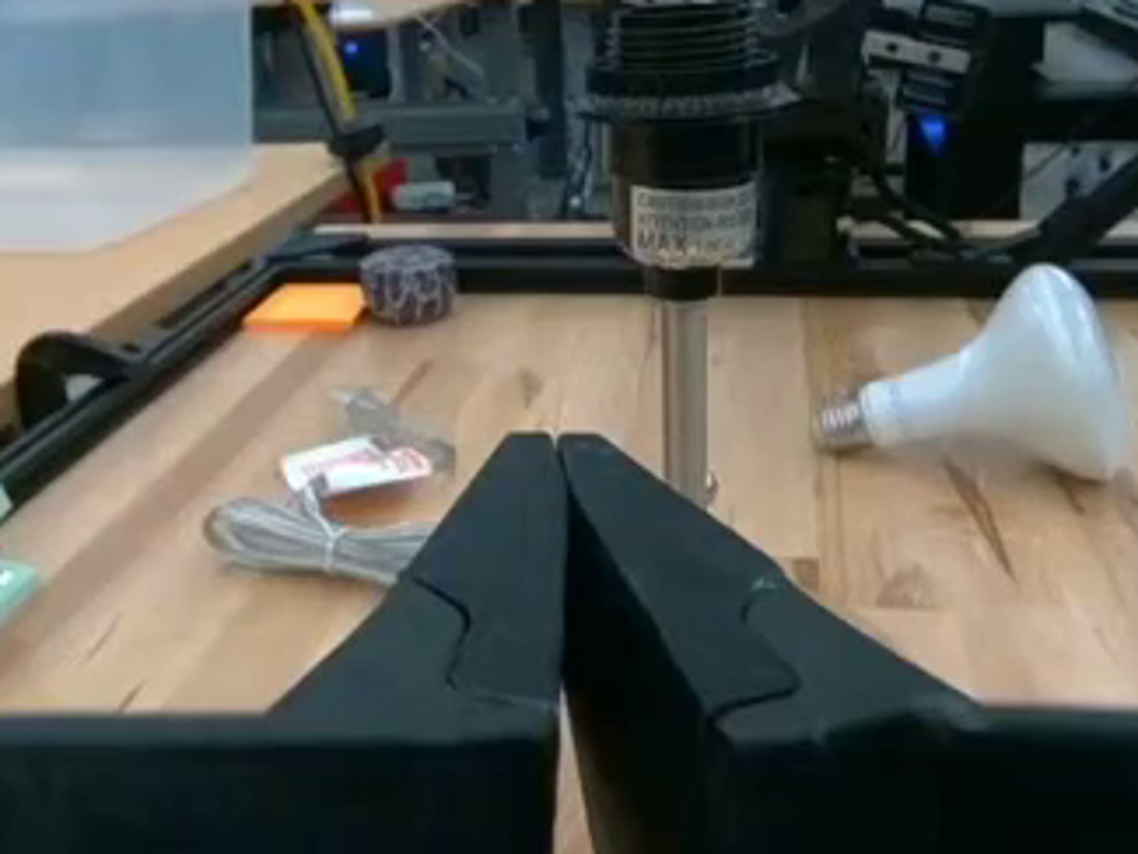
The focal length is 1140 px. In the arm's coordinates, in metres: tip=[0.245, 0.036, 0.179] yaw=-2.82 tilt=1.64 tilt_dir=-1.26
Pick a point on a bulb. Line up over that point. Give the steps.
Bulb: at (1027, 390)
Where the gripper would land: below the image
Offset right in the image: about 0.212 m
Offset up in the image: about 0.339 m
Image right, in the arm's axes = (cos(yaw), sin(yaw)) = (cos(-2.82), sin(-2.82)) = (-0.949, -0.316)
Image up, in the arm's axes = (-sin(yaw), cos(yaw)) = (0.316, -0.949)
Move = offset right * image right + offset up * image up = 0.212 * (-0.949, -0.316) + 0.339 * (0.316, -0.949) = (-0.094, -0.389) m
Goal = tip + move = (0.245, 0.036) + (-0.094, -0.389) = (0.151, -0.353) m
Distance to move = sqrt((-0.094)^2 + (-0.389)^2) = 0.400 m
Lined up already (within 0.02 m)? 0.400 >= 0.02, so no
